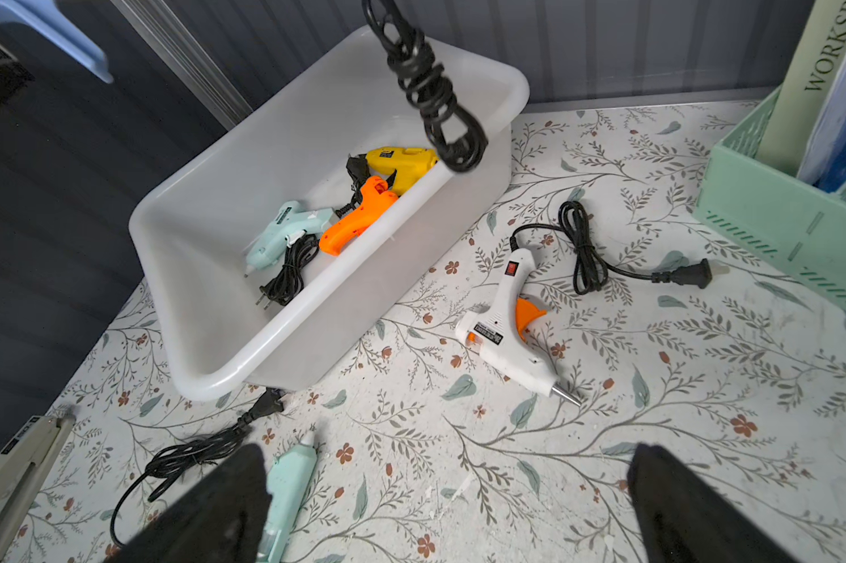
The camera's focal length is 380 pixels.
Operator: how far ahead of the gripper tips is the white hot melt glue gun seen at (489,331) along its axis
(in cm) Leave out the unit.
Robot: 22
Operator: Does the white hot melt glue gun seen at (489,331) appear on the left or right relative to the tool tip?
Robot: right
